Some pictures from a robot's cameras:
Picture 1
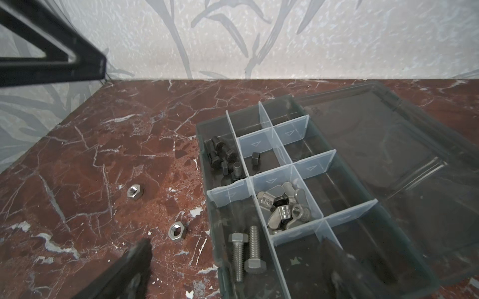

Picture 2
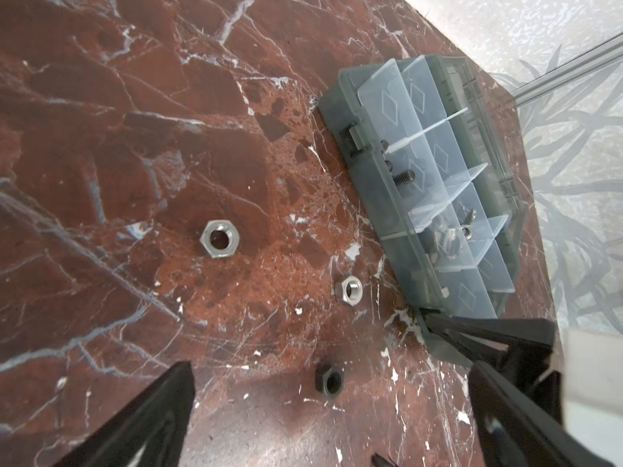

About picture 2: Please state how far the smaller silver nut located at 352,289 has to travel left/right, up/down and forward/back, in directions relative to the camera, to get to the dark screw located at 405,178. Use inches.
Right by 2.3 inches, then up by 4.0 inches, then forward by 1.3 inches
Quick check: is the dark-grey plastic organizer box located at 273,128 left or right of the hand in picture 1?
Right
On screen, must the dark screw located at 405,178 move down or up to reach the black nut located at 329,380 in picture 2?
Down
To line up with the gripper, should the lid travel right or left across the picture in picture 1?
Left
